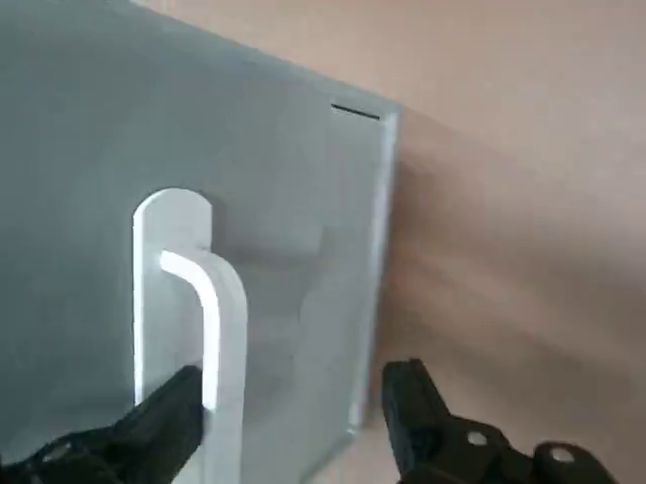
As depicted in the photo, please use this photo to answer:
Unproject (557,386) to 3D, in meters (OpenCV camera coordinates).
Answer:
(0.176, 0.107, 0.295)

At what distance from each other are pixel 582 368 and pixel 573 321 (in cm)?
3.6

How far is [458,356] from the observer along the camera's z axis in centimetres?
33.9

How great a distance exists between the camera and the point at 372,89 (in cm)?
35.9

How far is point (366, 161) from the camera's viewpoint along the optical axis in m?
0.322

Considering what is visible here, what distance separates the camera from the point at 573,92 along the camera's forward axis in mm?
268

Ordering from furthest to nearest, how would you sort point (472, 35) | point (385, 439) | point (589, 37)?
point (385, 439) → point (472, 35) → point (589, 37)

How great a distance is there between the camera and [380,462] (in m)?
0.402

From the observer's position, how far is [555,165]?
0.917 ft

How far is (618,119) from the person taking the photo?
0.839 ft

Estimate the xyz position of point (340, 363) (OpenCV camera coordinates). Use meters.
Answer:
(0.013, 0.106, 0.353)

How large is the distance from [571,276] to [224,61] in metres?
0.270

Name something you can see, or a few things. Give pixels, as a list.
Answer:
- white handle [197, 304]

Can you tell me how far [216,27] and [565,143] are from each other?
1.358 feet

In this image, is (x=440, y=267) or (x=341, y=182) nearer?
(x=341, y=182)

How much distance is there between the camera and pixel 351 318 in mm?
352

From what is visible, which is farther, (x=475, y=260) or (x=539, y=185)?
(x=475, y=260)

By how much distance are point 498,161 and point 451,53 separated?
97mm
